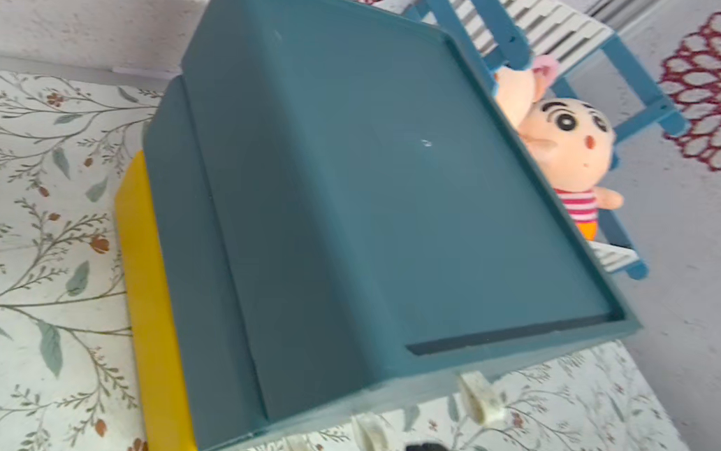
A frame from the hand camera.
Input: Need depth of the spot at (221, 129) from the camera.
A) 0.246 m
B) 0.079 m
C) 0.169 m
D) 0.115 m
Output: A
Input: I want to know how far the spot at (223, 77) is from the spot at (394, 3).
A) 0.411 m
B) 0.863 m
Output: A
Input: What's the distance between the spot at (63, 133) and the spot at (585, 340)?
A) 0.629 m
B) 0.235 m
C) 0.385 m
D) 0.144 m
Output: C
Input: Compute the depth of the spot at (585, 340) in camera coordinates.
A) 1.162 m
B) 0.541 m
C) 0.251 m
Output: C
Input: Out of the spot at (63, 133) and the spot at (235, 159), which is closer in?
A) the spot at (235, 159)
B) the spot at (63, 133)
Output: A
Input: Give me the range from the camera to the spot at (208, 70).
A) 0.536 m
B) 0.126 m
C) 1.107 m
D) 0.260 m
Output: D
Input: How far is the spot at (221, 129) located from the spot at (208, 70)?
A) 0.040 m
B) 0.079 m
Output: A
